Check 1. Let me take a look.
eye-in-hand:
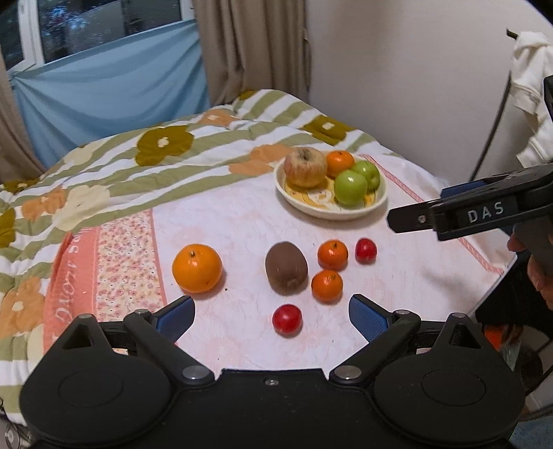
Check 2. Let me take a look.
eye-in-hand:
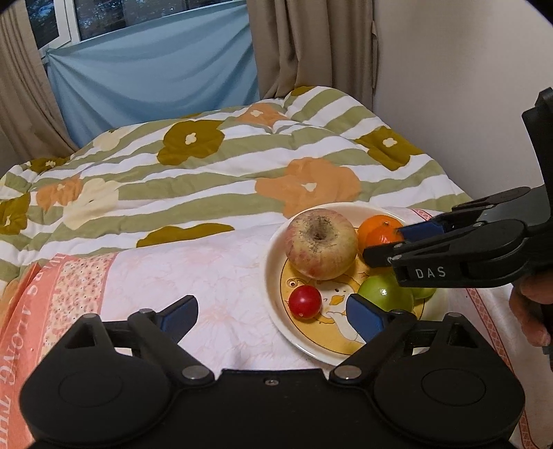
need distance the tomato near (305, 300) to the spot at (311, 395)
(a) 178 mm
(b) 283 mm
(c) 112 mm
(a)
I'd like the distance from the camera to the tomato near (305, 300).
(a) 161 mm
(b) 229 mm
(b)
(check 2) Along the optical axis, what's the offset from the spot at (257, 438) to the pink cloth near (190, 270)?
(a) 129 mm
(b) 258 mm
(b)
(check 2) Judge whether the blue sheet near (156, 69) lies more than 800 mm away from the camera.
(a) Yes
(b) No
(a)
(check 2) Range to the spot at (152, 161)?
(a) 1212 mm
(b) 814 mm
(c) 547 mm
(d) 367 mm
(b)
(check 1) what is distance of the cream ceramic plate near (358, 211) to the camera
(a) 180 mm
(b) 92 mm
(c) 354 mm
(c)
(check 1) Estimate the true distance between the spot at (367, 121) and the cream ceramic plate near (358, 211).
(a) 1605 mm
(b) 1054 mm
(b)
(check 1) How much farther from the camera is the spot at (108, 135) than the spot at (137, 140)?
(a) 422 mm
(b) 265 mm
(b)
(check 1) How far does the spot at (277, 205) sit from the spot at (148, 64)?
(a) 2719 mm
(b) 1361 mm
(b)
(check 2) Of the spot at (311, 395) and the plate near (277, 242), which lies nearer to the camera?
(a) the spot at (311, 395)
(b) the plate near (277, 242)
(a)
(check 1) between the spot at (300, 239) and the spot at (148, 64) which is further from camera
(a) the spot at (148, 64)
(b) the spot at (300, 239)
(a)
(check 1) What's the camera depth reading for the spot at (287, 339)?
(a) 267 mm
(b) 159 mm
(a)
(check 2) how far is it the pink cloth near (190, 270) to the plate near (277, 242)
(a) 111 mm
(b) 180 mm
(a)
